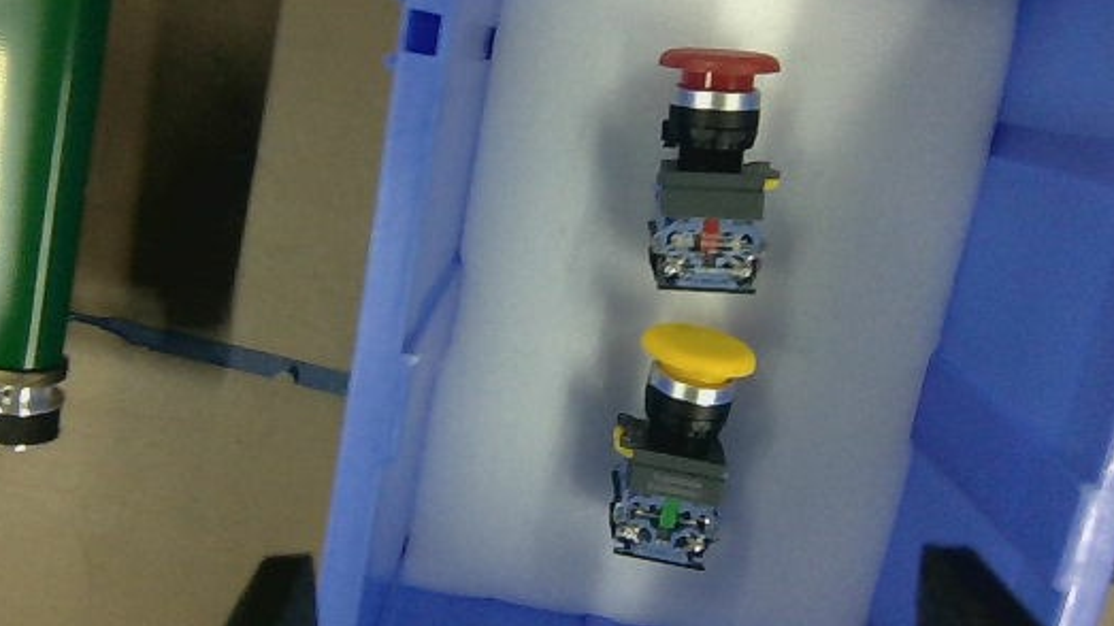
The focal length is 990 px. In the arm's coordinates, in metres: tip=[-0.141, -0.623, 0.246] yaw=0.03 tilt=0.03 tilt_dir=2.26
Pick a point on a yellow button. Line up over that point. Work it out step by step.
Yellow button: pixel (701, 356)
Where the gripper would land: (584, 327)
Gap right in the picture ≈ 0.038 m
Gap up in the picture ≈ -0.005 m
Picture right, in the arm's axes = (cos(yaw), sin(yaw)) = (cos(0.03), sin(0.03)) = (1.000, 0.030)
Picture up, in the arm's axes = (-sin(yaw), cos(yaw)) = (-0.030, 1.000)
Move = gap right × picture right + gap up × picture up = 0.038 × (1.000, 0.030) + (-0.005) × (-0.030, 1.000) = (0.038, -0.004) m
Target = tip + move = (-0.141, -0.623) + (0.038, -0.004) = (-0.103, -0.627) m
Length of the move = √(0.038² + (-0.004)²) = 0.038 m
Lined up before the move (within 0.02 m)? 0.038 ≥ 0.02, so no
